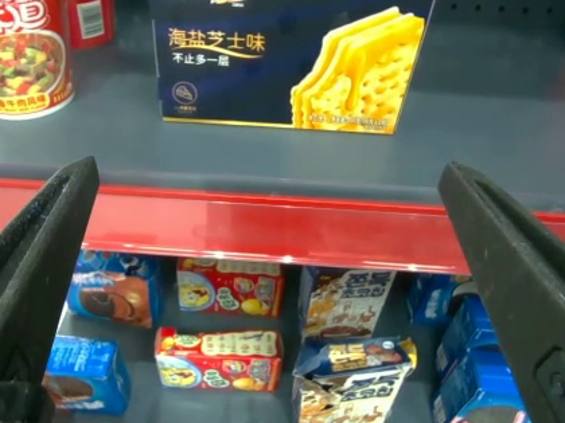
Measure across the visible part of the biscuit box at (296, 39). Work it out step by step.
Actual size ≈ 15.0 cm
Edge pixels: (153, 31), (418, 46)
Size in pixels = sqrt((418 - 153)^2 + (46 - 31)^2) = 265 px
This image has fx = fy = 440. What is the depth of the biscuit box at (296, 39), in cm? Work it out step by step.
Distance = focal length * actual size / size in pixels = 440 * 15.0 / 265 = 24.9 cm
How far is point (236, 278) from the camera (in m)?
0.585
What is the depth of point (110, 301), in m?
0.587
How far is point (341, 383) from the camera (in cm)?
42.2
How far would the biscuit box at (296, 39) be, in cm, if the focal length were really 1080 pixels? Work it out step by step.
Distance = focal length * actual size / size in pixels = 1080 * 15.0 / 265 = 61.1 cm
